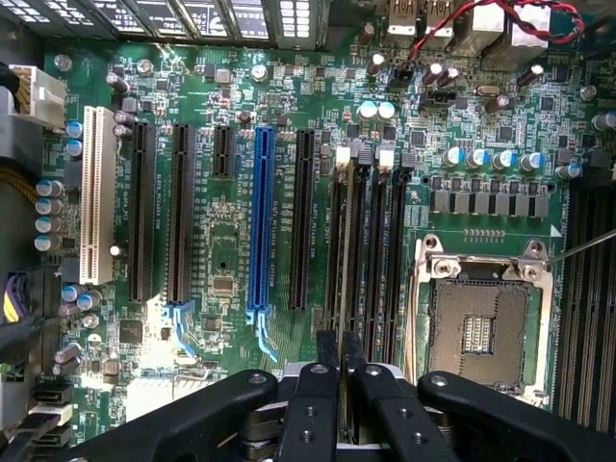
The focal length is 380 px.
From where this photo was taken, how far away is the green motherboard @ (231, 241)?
19.6cm
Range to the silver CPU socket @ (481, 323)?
19.9cm
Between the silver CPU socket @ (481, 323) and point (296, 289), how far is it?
10.0cm
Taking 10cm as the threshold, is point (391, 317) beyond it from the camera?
Yes
